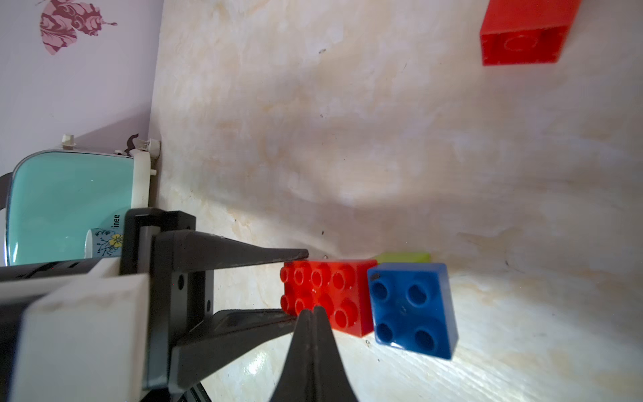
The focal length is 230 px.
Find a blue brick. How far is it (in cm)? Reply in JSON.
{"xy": [412, 303], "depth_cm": 9.4}
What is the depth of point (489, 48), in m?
0.12
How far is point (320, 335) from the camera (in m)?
0.08
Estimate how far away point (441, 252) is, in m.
0.14
